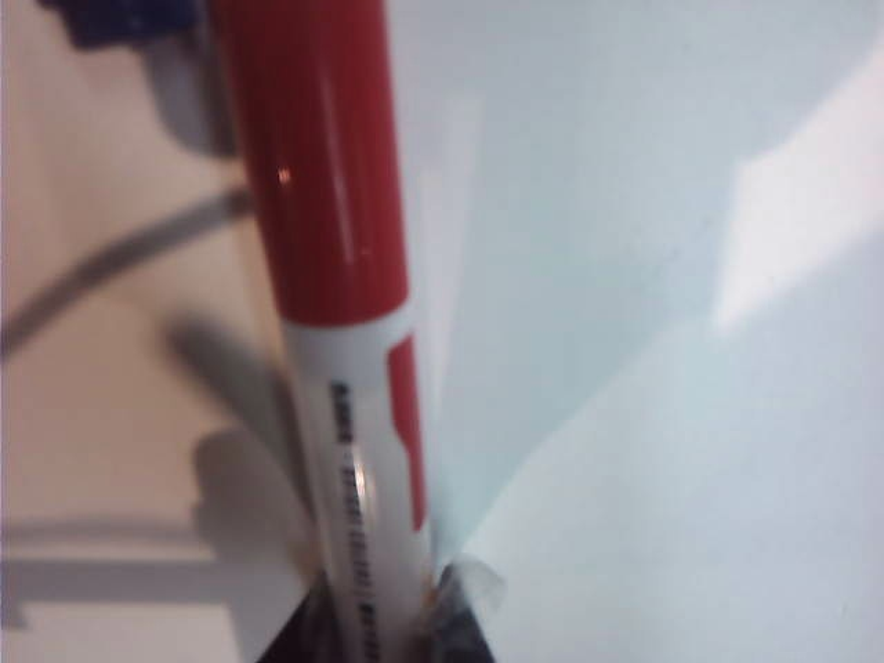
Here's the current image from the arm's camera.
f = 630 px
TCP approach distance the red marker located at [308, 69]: 0.005 meters
